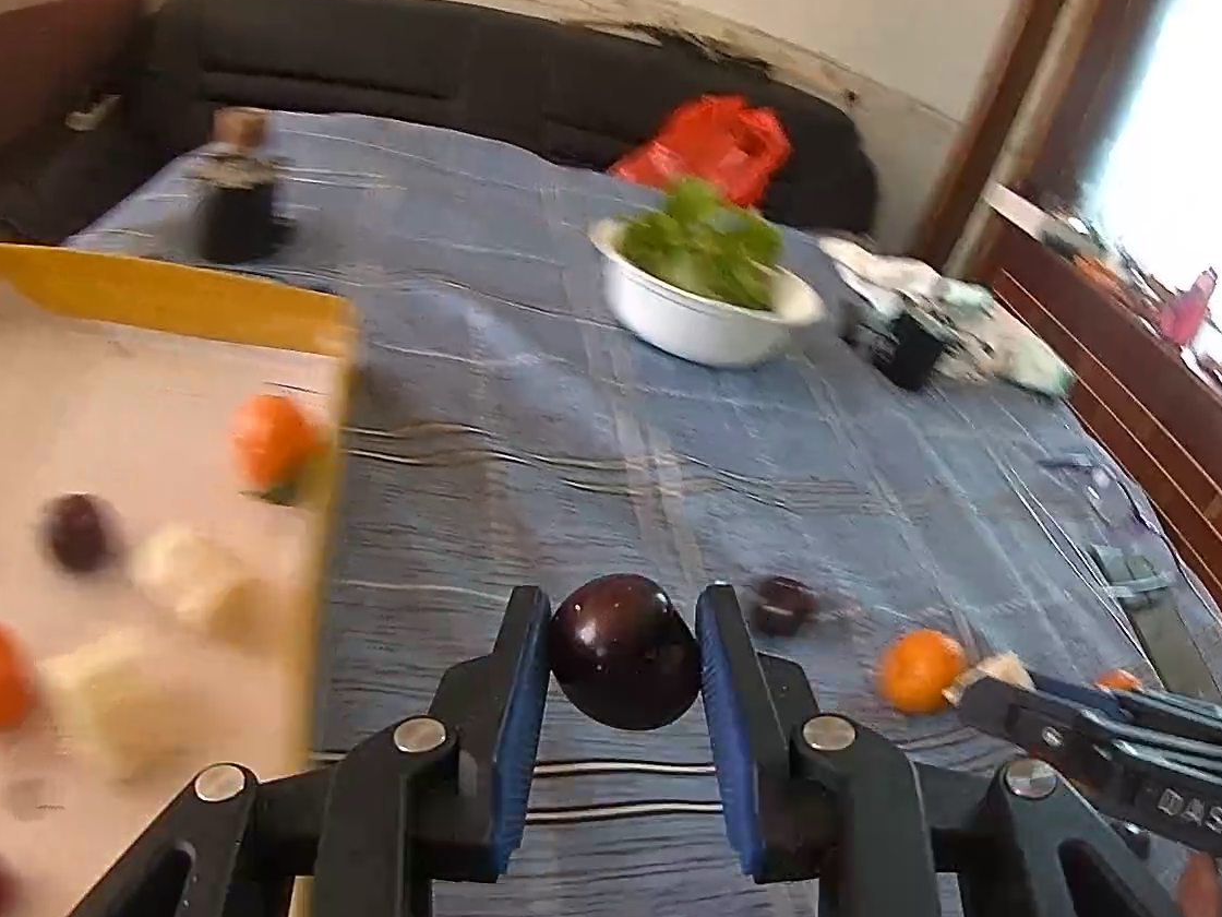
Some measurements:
1. To reach the glossy dark plum, which vertical direction in the picture must the yellow-rimmed tray at (x=115, y=280) travel?
down
2. To end up at the yellow-rimmed tray at (x=115, y=280), should the glossy dark plum be nudged left or right?
left
3. Would a 2 inches gap between the fingers be too small for the glossy dark plum? True or false?
false
4. Tell me whether the glossy dark plum has to head closer to the camera or farther from the camera to reach the yellow-rimmed tray at (x=115, y=280).
farther
